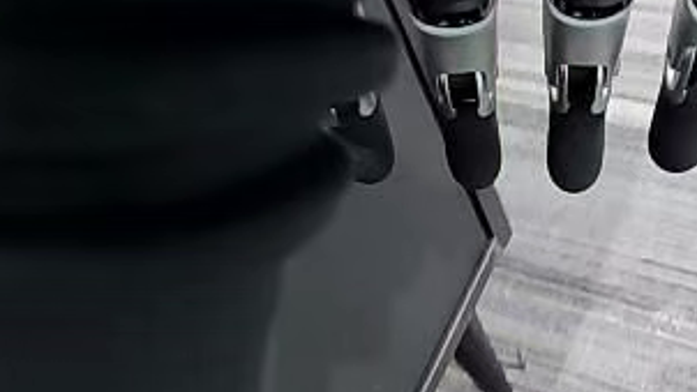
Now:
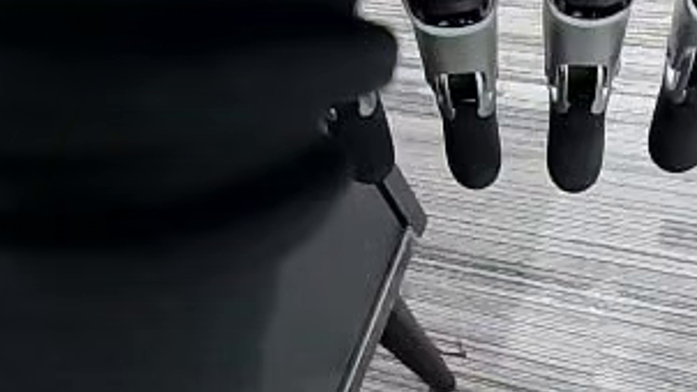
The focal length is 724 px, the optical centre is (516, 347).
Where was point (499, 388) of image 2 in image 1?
out of view
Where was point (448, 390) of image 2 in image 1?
out of view
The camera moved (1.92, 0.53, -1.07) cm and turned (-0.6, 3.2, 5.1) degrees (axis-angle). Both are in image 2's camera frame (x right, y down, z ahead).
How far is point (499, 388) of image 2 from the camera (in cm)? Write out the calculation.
Match in image 1: out of view, so can't triangulate
Estimated depth ≈ 64.2 cm
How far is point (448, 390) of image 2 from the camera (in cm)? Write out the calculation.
Match in image 1: out of view, so can't triangulate
Estimated depth ≈ 63.7 cm
